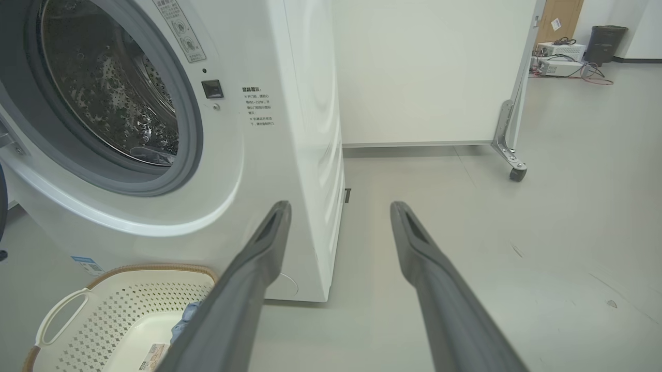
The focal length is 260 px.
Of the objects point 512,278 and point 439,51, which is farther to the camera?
point 439,51

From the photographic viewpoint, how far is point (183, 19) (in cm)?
25.4

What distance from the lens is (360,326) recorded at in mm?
505

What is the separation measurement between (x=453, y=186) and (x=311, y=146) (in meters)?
0.64

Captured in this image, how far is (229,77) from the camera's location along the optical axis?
10.80 inches

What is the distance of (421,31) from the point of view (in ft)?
2.46

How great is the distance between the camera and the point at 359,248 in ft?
2.20

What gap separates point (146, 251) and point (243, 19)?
0.45 metres

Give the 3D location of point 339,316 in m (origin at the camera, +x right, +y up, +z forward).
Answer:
(0.018, -0.239, 0.527)

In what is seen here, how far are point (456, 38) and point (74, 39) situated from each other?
0.92 metres

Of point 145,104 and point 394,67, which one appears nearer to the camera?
point 145,104

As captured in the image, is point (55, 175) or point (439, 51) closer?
point (55, 175)

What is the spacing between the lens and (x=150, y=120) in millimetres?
574

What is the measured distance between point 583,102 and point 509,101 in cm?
98.3

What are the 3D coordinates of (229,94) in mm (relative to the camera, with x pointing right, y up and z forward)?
(-117, 126, 294)

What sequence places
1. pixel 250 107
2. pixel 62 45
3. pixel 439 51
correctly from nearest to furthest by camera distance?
1. pixel 250 107
2. pixel 62 45
3. pixel 439 51

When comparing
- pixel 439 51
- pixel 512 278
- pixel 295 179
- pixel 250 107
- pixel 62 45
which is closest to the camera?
pixel 250 107

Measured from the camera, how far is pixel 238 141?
12.86 inches

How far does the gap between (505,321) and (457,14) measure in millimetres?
815

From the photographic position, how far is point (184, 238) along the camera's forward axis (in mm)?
437

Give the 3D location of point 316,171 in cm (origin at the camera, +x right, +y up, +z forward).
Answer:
(-2.4, 5.2, 41.7)

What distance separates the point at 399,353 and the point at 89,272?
0.70 metres

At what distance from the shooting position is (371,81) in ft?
2.78
